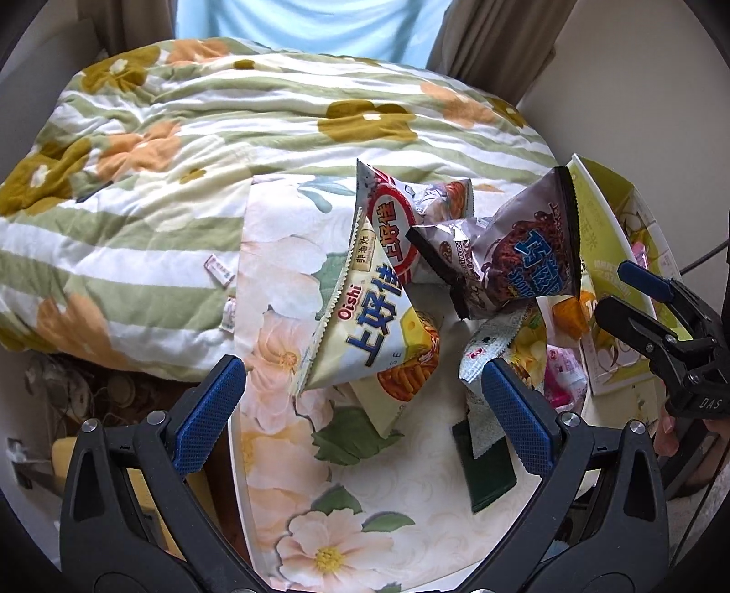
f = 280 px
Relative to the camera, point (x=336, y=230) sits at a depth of 0.304 m.
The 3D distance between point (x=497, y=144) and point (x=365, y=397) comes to 1.035 m.
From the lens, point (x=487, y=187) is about 0.748 m away.
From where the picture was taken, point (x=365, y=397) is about 0.214 m away.
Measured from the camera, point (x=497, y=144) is 0.886 m away.
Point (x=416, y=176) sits 0.658 m from the camera.
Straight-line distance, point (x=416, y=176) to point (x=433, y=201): 0.463 m.
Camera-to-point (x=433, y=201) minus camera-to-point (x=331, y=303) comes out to 0.061 m.
